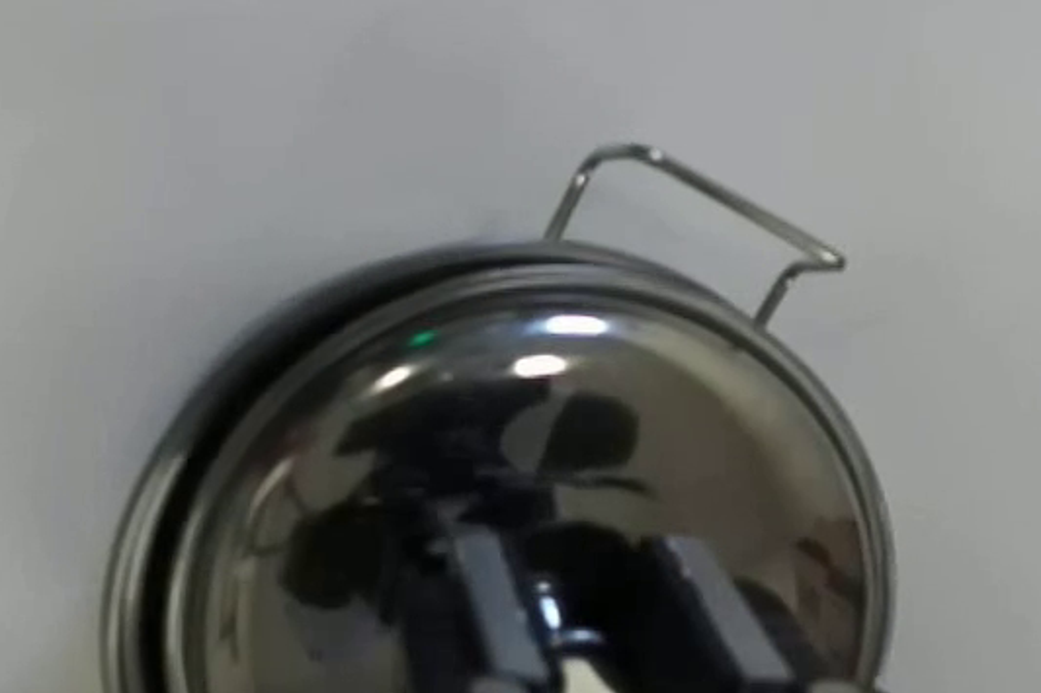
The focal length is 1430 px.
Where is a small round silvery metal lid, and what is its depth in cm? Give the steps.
Pixel: (534, 383)
Endpoints: (138, 494), (833, 402)
Size in pixels = sqrt((833 - 138)^2 + (494 - 402)^2) = 701 px
Real size: about 9.3 cm
Distance = focal length * real size / size in pixels = 1430 * 9.3 / 701 = 19.0 cm
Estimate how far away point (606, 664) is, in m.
0.17
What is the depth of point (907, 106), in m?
0.21
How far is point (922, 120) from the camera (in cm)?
21.6
